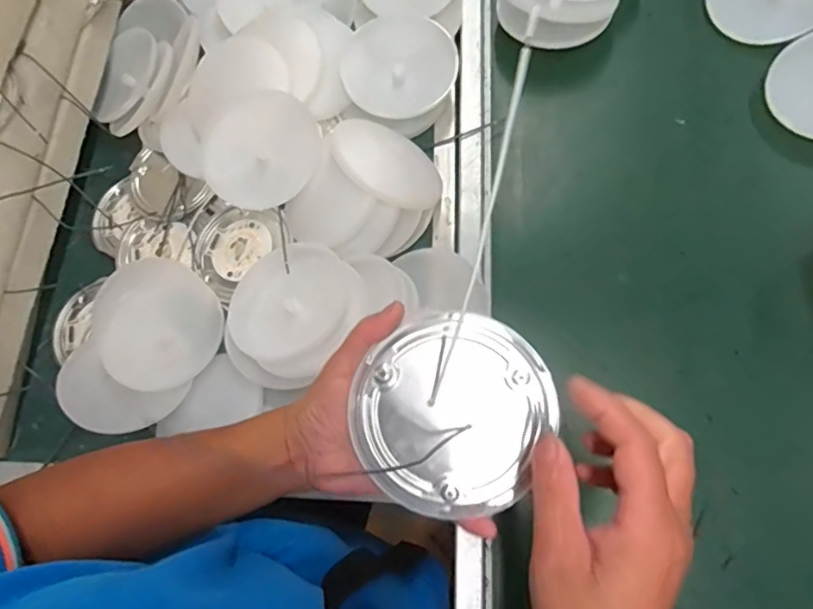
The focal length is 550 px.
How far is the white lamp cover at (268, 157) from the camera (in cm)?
49.6
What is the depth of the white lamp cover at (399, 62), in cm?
52.3
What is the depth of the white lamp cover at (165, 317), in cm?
50.4
